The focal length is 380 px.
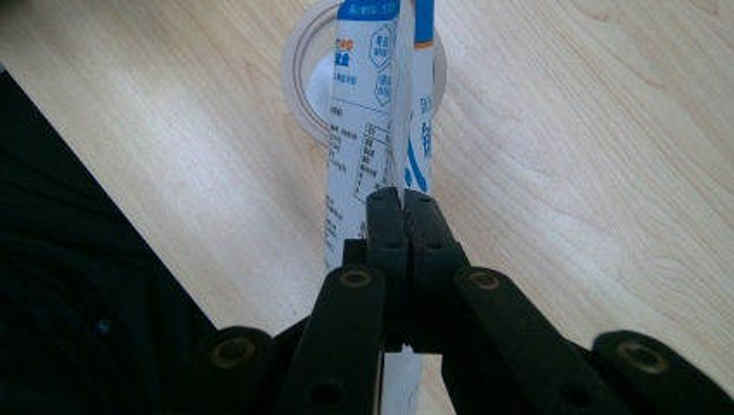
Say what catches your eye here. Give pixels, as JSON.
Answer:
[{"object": "white-and-blue printed packet", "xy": [381, 111]}]

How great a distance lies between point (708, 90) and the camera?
0.879ft

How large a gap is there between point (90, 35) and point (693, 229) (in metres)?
0.459

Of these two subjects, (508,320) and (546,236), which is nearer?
(508,320)

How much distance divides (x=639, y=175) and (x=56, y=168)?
0.456 metres

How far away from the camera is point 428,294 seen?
0.082m

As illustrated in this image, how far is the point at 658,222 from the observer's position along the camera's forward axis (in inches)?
10.68

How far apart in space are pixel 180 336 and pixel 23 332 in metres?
0.105

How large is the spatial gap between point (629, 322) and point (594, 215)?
0.274ft

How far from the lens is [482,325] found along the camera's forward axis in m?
0.061

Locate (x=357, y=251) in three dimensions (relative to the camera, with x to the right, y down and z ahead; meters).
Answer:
(-0.002, 0.011, 0.092)

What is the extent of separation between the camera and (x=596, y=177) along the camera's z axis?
0.271m

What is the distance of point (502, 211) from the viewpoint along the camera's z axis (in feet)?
0.892

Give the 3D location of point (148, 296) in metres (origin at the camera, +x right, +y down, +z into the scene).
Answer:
(-0.182, 0.075, 0.312)

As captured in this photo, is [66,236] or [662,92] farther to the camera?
[66,236]

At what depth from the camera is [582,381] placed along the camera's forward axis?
5.0 centimetres

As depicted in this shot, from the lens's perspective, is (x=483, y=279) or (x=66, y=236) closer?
(x=483, y=279)

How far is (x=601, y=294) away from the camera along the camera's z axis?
10.76 inches
